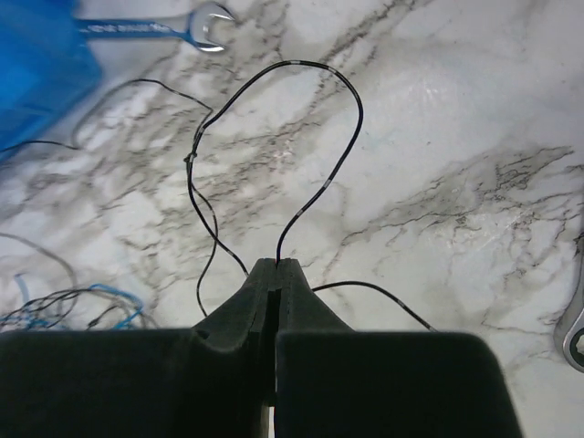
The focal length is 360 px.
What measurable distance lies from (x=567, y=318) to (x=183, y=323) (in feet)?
0.806

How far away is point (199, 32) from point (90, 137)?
0.349ft

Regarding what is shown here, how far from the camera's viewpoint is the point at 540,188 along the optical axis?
0.652 ft

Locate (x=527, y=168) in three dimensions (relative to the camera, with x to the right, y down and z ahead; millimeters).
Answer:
(131, -29, 198)

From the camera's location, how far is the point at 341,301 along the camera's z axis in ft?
0.768

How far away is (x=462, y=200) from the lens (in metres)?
0.208

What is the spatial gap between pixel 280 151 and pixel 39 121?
0.151 m

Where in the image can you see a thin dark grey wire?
[353, 140]

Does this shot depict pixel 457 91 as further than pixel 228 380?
Yes

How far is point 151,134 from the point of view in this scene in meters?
0.240

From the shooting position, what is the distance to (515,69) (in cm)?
19.1

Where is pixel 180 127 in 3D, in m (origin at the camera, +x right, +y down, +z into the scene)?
(-0.075, -0.062, 0.235)

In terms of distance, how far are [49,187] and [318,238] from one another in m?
0.204

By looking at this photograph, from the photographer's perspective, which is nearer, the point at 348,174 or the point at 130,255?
the point at 348,174

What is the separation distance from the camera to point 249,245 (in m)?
0.240

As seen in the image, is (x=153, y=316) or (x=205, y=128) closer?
(x=205, y=128)

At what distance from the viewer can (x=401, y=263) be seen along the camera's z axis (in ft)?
0.728

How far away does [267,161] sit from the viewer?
22.7cm
